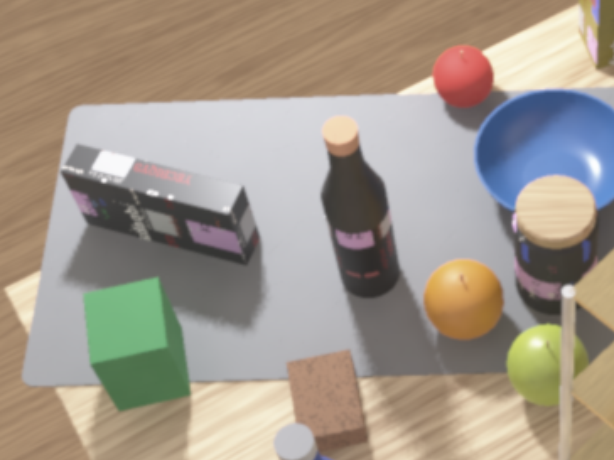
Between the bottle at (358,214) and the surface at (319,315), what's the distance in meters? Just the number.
0.15
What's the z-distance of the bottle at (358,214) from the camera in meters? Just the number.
1.23
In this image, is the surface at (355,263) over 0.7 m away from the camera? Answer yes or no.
yes
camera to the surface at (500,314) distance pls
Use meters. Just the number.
1.28
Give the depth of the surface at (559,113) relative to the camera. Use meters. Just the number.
1.41
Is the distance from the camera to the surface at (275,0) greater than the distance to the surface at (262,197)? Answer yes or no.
yes
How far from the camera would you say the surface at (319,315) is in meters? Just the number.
1.35
